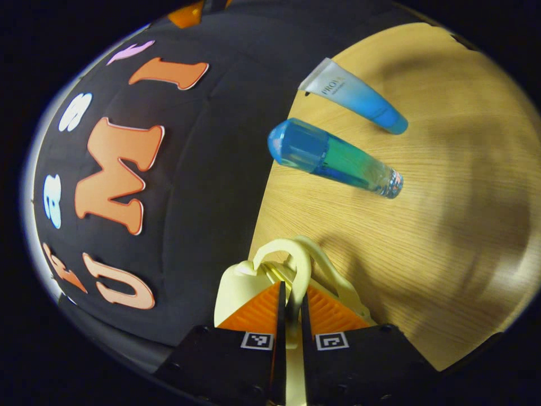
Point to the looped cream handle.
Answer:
(292, 264)

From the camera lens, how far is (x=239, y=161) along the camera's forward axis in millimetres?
643

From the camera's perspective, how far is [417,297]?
0.114 meters

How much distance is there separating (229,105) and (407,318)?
0.788 m

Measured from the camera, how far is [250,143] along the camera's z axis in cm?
64.8

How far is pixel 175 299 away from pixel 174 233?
337mm

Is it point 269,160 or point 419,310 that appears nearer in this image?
point 419,310

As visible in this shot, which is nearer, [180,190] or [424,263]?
[424,263]

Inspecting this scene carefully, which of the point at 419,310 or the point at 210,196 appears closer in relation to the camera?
the point at 419,310

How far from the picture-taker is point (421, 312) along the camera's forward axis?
10.0 centimetres

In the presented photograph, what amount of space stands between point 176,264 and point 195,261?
0.077 m

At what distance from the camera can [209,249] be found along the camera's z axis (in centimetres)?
63.5

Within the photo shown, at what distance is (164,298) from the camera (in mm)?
561

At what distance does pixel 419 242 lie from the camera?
0.136m

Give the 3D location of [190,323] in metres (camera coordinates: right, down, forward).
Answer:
(-0.401, 0.630, 0.608)

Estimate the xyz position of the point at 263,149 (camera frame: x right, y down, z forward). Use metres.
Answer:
(-0.031, -0.236, 0.671)

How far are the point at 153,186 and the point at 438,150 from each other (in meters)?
0.707

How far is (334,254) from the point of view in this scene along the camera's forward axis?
0.849 feet
